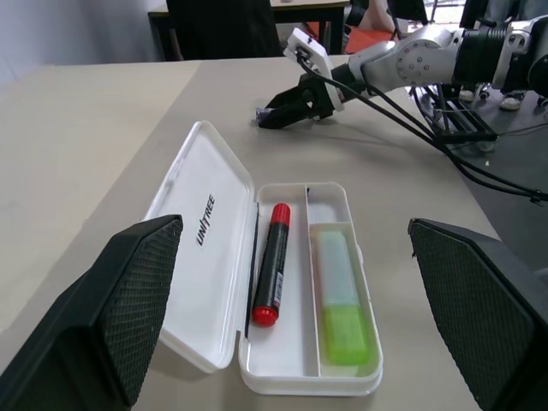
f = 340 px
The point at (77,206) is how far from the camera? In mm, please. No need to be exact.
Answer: About 348 mm
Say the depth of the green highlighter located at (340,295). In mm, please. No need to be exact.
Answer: About 232 mm
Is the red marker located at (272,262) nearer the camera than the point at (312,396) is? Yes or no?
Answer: No
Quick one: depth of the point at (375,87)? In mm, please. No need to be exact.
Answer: About 413 mm
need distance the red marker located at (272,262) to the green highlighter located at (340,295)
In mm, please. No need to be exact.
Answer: About 57 mm
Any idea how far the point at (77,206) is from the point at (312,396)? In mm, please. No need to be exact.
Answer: About 295 mm
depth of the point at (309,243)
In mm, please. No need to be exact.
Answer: About 278 mm
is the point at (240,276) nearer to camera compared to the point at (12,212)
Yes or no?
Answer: Yes
